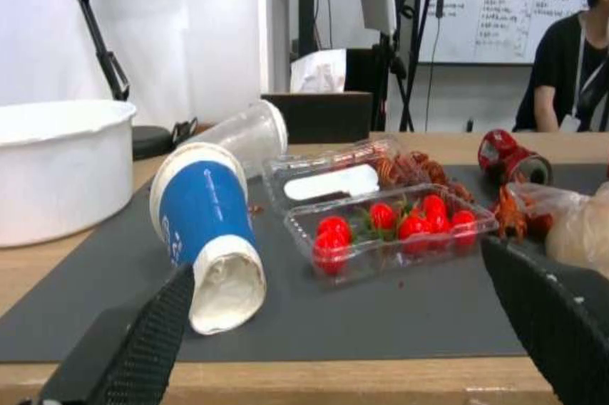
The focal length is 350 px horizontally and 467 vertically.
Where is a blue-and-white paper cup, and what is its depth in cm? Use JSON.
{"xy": [198, 193], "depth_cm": 27.6}
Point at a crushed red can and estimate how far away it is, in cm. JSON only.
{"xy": [507, 162], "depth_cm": 46.4}
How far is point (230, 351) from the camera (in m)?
0.246
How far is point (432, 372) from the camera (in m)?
0.230
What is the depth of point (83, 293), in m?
0.303
